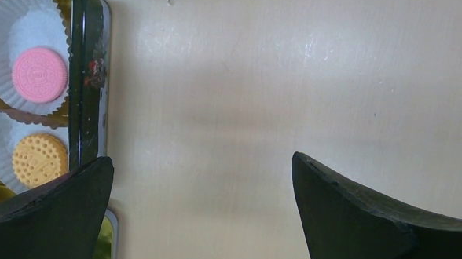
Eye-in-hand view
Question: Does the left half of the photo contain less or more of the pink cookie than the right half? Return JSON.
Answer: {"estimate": "more"}

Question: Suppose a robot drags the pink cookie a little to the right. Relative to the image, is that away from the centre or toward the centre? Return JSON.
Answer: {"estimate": "toward the centre"}

